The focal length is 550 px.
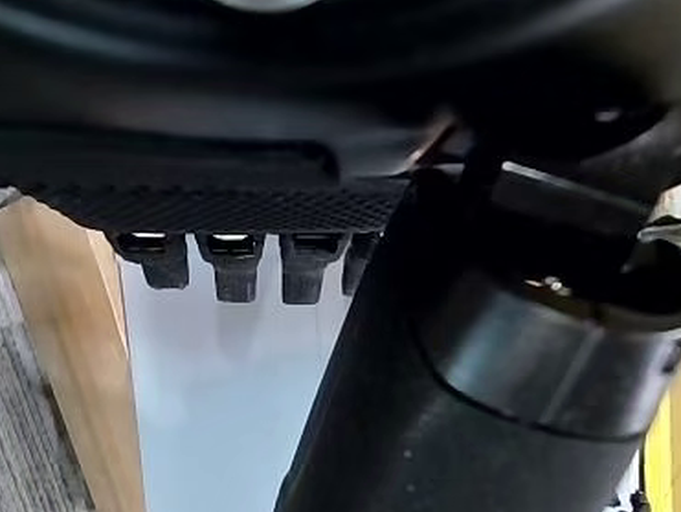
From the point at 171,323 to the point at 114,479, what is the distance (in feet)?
0.867

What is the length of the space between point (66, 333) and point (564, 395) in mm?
591

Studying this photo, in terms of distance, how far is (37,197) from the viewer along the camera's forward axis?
8.6cm

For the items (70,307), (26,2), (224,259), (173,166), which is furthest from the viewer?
(70,307)

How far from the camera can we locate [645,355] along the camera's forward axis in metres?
0.067

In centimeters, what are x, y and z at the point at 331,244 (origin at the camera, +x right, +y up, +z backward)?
(-0.3, 0.3, -15.2)

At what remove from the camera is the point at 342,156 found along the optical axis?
0.071m

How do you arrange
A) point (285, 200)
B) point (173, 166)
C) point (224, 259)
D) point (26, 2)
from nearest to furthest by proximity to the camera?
point (26, 2) → point (173, 166) → point (285, 200) → point (224, 259)

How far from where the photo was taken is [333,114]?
6.7 centimetres

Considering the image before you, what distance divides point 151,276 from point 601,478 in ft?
0.411

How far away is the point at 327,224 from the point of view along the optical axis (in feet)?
0.383

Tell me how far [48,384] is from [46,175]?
1.922 ft

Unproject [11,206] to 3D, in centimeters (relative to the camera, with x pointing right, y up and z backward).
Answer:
(-34.0, 5.2, -55.6)

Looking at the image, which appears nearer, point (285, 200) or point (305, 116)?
point (305, 116)

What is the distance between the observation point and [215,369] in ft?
1.304

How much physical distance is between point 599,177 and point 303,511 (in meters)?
0.062

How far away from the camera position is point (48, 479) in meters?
0.556

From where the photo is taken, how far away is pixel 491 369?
0.078 metres

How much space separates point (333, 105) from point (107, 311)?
519 millimetres

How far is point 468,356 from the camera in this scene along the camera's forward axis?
0.079 metres

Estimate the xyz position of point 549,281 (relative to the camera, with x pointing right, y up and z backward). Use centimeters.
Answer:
(2.5, -0.3, -7.0)

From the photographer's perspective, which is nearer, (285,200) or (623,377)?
(623,377)
